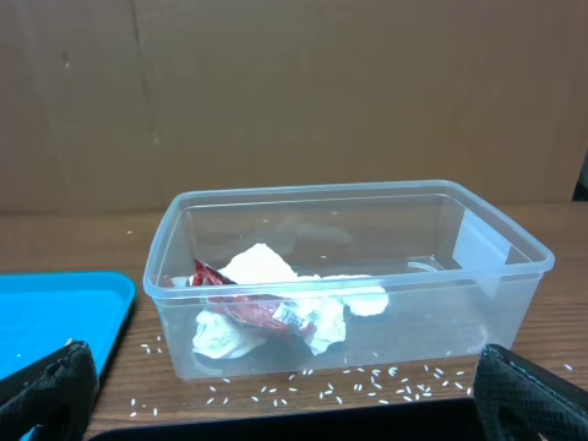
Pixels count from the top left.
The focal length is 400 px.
The red wrapper located at [249, 311] lies to the gripper's left.
Along where the gripper points, the separation between its tips and the red wrapper located at [249, 311] is 16.6 centimeters.
